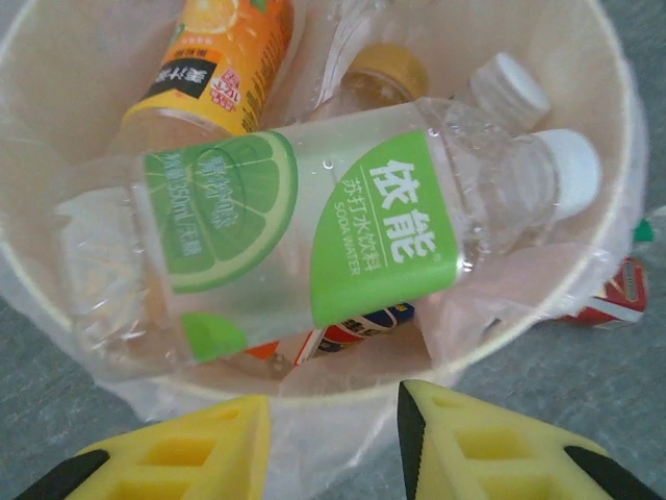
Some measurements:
Question: which is deeper pixel x=241, y=247 or pixel x=436, y=453
Answer: Pixel x=241, y=247, it's more distant.

Question: Depth to pixel x=640, y=243, please.
Answer: I'd estimate 0.409 meters.

Question: how far away is pixel x=241, y=247 from pixel x=436, y=453
Answer: 0.059 meters or so.

Question: Give the 3D distance separating pixel x=293, y=413 and pixel x=332, y=186.
Answer: Around 0.066 meters, point to point.

